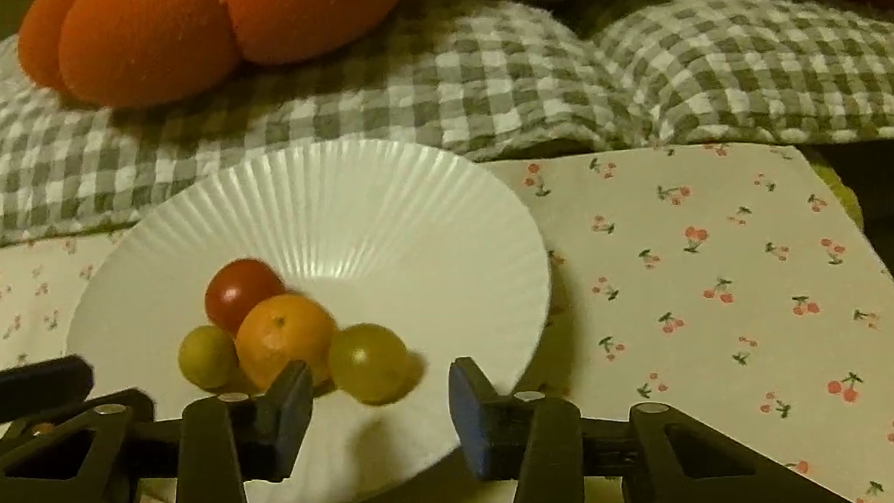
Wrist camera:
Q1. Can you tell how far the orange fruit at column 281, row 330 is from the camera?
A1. 8.4 inches

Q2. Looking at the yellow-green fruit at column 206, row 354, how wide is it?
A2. 1.0 inches

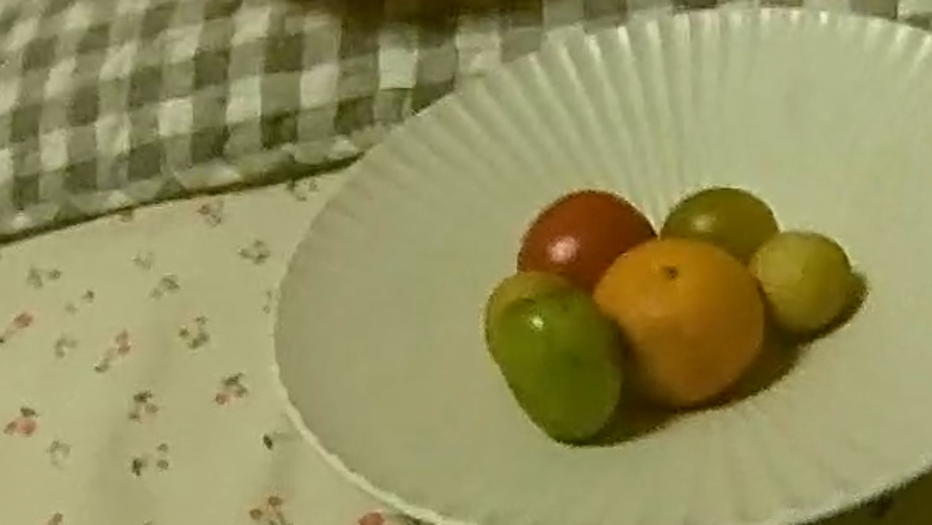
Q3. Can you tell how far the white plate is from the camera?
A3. 12.4 inches

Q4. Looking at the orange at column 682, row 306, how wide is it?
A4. 1.4 inches

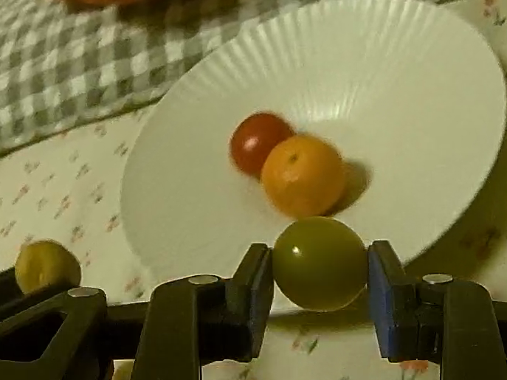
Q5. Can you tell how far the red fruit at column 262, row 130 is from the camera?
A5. 11.7 inches

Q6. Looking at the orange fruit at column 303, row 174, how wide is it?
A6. 1.6 inches

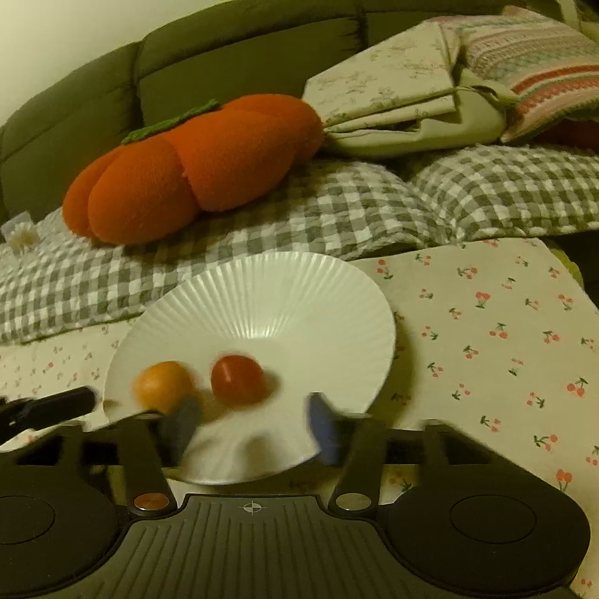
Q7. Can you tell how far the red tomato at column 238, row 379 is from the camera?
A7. 8.7 inches

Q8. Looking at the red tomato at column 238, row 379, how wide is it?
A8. 1.4 inches

